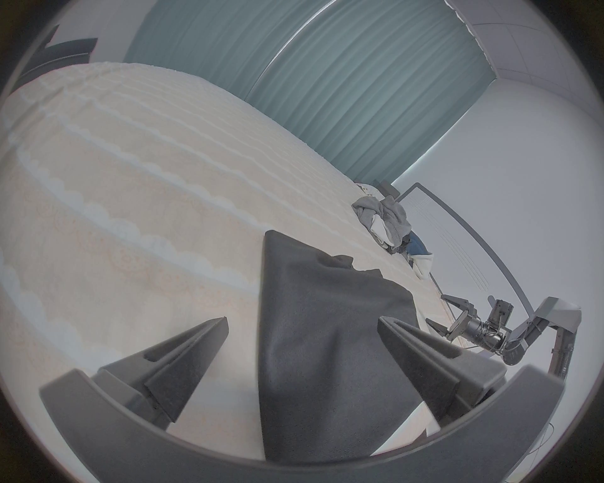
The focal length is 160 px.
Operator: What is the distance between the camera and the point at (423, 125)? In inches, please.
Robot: 46.9 in
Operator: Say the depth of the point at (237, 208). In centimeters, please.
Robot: 16.8 cm
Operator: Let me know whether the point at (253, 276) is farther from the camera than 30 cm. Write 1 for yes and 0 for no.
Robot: 0
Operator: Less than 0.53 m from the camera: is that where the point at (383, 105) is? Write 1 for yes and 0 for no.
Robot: 0
